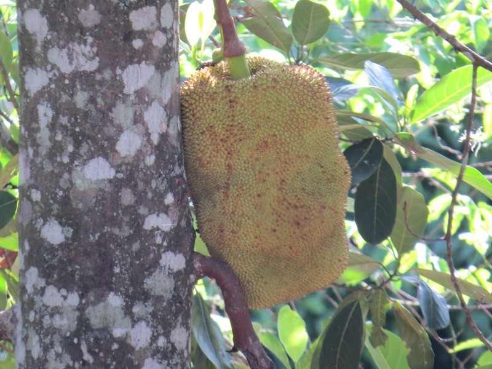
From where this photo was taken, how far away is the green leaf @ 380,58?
4.7 feet.

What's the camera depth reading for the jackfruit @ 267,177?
3.8 feet.

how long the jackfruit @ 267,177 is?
1.1 feet.

